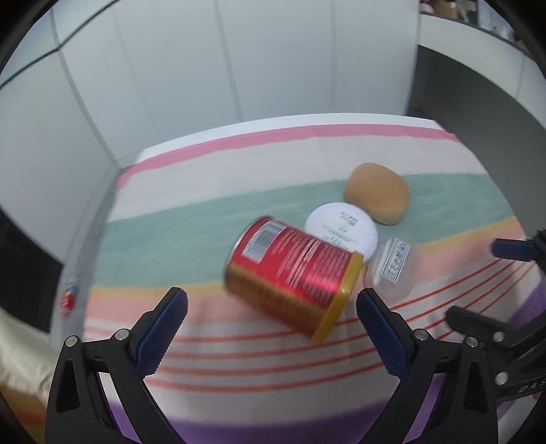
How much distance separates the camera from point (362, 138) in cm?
23.3

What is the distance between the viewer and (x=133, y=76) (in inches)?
25.34

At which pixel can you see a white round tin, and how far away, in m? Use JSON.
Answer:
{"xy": [341, 229], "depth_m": 0.144}

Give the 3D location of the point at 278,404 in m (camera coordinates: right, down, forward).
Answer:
(0.004, 0.108, 0.098)

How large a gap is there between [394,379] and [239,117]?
111.2 cm

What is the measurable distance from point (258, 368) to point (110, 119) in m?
1.36

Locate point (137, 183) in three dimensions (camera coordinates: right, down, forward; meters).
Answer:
(-0.177, -0.062, 0.229)

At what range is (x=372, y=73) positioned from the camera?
70.6cm

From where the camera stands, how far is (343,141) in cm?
23.0

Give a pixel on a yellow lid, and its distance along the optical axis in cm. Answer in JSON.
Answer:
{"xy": [339, 298], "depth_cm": 8.2}

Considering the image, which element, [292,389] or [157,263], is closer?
[292,389]

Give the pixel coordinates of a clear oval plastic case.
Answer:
(391,270)

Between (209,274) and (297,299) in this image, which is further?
(209,274)

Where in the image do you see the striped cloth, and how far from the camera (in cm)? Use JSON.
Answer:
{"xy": [239, 359], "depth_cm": 11.7}

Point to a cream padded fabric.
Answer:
(20,359)

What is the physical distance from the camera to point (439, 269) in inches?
5.18

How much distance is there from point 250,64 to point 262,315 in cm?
98.0

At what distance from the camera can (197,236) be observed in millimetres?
172

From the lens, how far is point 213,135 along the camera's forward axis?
10.48 inches

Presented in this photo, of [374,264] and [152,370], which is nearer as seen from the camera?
[152,370]

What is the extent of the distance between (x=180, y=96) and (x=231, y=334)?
1.08m

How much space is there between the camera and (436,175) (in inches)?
7.48
